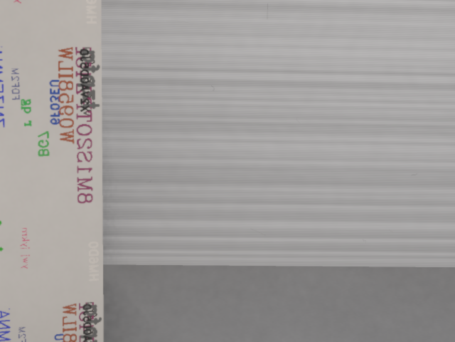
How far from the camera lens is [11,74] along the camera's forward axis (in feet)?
0.53

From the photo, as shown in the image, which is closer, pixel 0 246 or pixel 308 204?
pixel 0 246

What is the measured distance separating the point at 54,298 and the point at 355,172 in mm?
124

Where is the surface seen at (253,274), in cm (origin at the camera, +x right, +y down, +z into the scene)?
(0.8, 3.2, 26.2)

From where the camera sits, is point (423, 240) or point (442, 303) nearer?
point (442, 303)

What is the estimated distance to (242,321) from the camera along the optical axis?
22.1cm

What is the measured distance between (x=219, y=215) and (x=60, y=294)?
100 mm

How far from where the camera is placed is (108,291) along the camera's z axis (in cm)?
24.3

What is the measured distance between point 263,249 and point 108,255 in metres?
0.05

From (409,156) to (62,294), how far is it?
0.442 ft

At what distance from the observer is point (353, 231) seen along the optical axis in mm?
270

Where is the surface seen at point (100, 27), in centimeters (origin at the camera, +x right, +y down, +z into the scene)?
(-2.5, -2.8, 16.5)

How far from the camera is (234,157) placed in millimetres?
264

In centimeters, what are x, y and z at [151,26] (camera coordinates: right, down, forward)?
(-2.3, -4.4, 25.5)

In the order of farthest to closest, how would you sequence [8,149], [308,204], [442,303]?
1. [308,204]
2. [442,303]
3. [8,149]

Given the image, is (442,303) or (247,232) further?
(247,232)

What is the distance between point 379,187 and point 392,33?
49mm

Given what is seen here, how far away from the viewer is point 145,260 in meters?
0.27

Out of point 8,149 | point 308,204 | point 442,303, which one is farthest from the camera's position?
point 308,204

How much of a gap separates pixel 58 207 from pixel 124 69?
96mm

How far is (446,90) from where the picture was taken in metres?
0.26

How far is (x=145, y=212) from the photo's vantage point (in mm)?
266

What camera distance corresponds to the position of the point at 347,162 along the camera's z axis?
26.6cm
